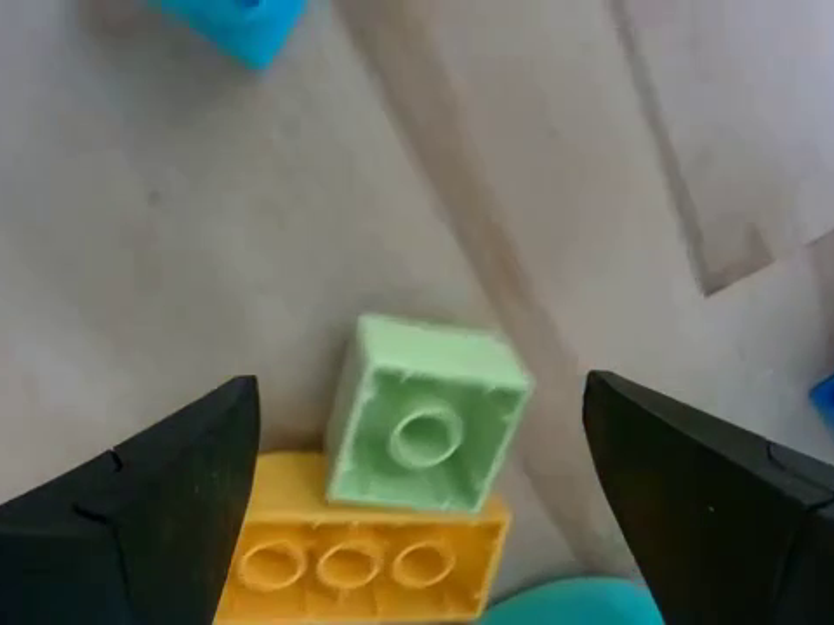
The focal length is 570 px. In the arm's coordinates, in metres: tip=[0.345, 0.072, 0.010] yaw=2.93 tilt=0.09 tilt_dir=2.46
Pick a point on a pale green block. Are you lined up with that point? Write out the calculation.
Pale green block: pixel (428, 417)
Spot straight below the gripper: (435, 406)
Gap right in the image ≈ -0.002 m
Gap up in the image ≈ -0.001 m
Image right, in the arm's axes = (cos(yaw), sin(yaw)) = (cos(2.93), sin(2.93)) = (-0.978, 0.210)
Image up, in the arm's axes = (-sin(yaw), cos(yaw)) = (-0.210, -0.978)
Move = gap right × image right + gap up × image up = -0.002 × (-0.978, 0.210) + (-0.001) × (-0.210, -0.978) = (0.002, 0.001) m
Target = tip + move = (0.345, 0.072) + (0.002, 0.001) = (0.347, 0.073) m
Distance to move = √(0.002² + 0.001²) = 0.002 m
Lined up (within 0.02 m)? 0.002 < 0.02, so yes
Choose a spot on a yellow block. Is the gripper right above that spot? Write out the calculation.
Yellow block: pixel (369, 559)
Spot straight below the gripper: (435, 406)
Gap right in the image ≈ -0.014 m
Gap up in the image ≈ -0.036 m
Image right, in the arm's axes = (cos(yaw), sin(yaw)) = (cos(2.93), sin(2.93)) = (-0.978, 0.210)
Image up, in the arm's axes = (-sin(yaw), cos(yaw)) = (-0.210, -0.978)
Move = gap right × image right + gap up × image up = -0.014 × (-0.978, 0.210) + (-0.036) × (-0.210, -0.978) = (0.021, 0.032) m
Target = tip + move = (0.345, 0.072) + (0.021, 0.032) = (0.366, 0.104) m
Distance to move = √(0.021² + 0.032²) = 0.038 m
Lined up (within 0.02 m)? 0.038 ≥ 0.02, so no
